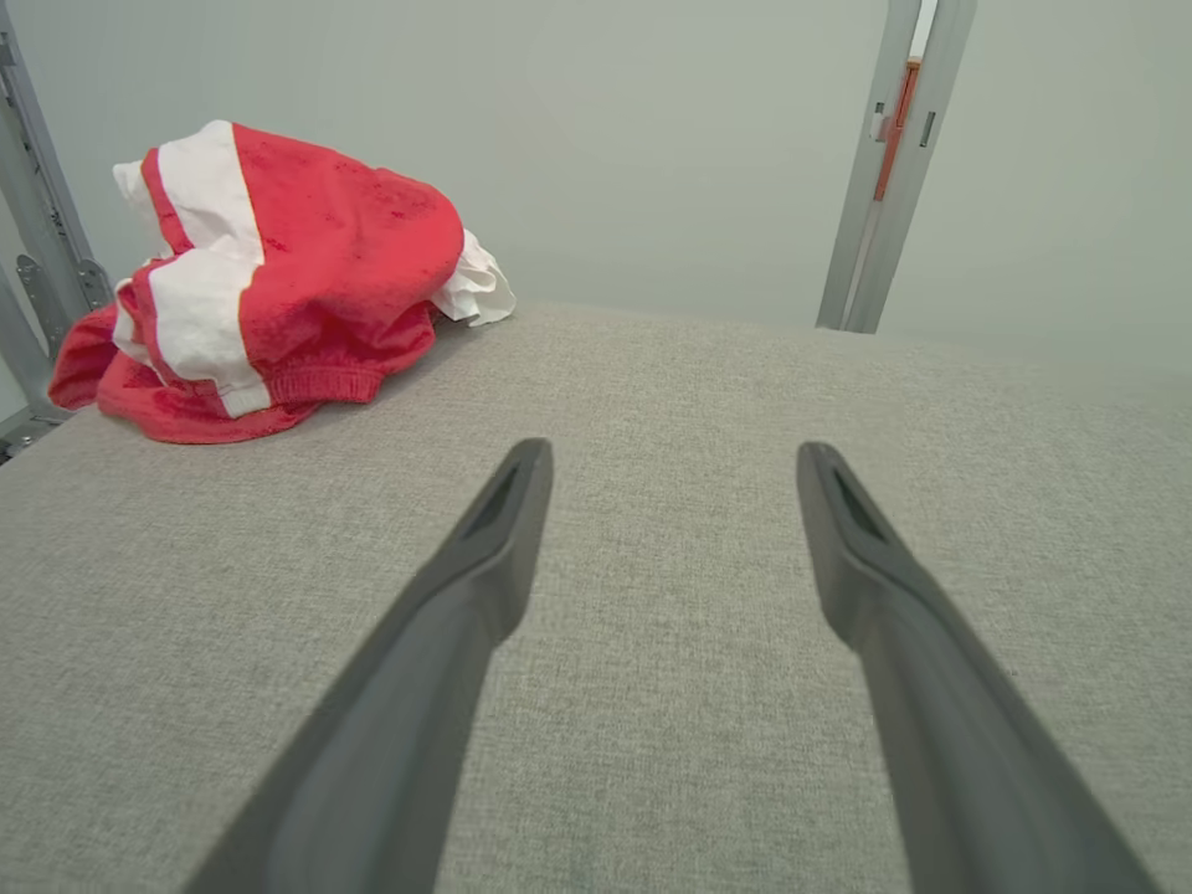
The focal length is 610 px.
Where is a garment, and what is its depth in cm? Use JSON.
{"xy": [260, 324], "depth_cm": 26.5}
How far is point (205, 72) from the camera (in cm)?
66.6
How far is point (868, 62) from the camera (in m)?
0.621
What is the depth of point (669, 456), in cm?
29.7
